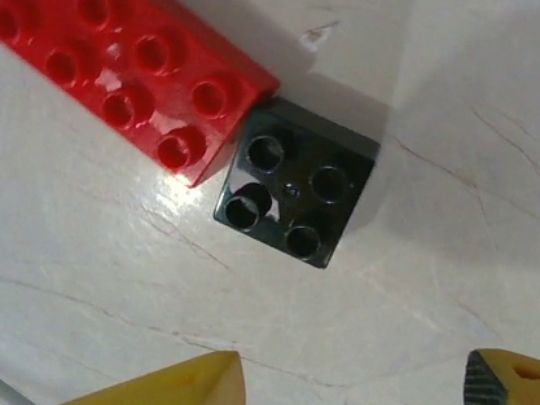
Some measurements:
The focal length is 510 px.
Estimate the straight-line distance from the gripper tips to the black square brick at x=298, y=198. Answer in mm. I estimate 45 mm.
